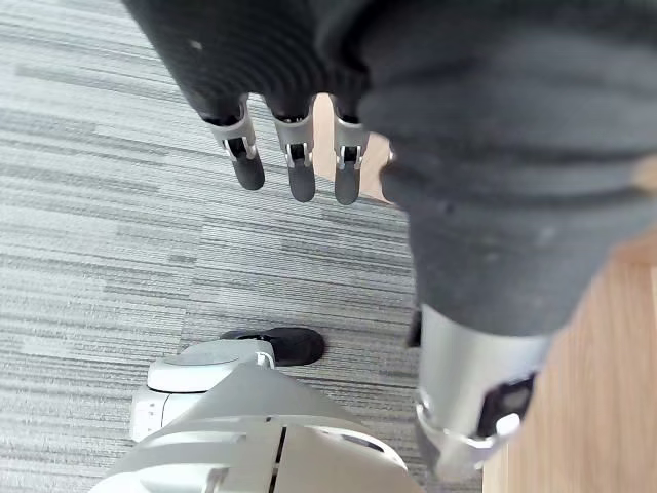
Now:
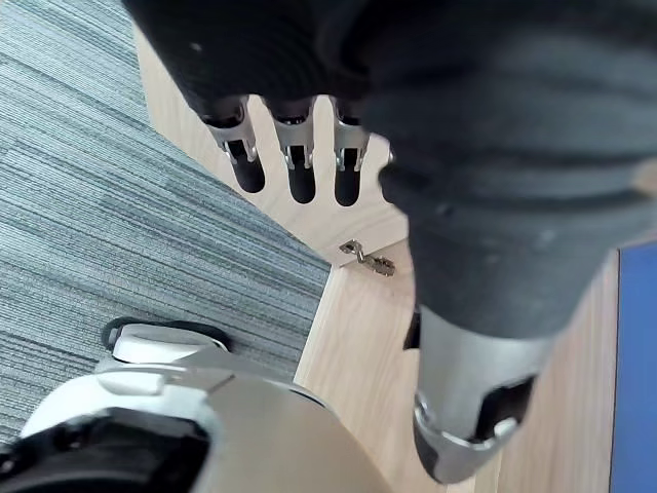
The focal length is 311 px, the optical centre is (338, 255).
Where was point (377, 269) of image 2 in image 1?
hidden
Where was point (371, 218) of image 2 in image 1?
hidden
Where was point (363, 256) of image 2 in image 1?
hidden
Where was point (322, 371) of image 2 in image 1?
hidden
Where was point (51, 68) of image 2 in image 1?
[203, 144]
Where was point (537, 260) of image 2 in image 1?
on the gripper
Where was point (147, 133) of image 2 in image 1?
hidden
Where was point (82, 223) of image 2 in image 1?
[276, 269]
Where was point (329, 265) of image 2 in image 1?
hidden
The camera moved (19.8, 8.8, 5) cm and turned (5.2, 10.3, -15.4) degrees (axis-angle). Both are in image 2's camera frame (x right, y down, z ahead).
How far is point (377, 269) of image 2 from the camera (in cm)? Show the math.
In image 1: hidden, so can't triangulate
Depth by eye ~ 56.7 cm
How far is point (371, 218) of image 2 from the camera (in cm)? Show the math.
In image 1: hidden, so can't triangulate
Depth by eye ~ 44.3 cm
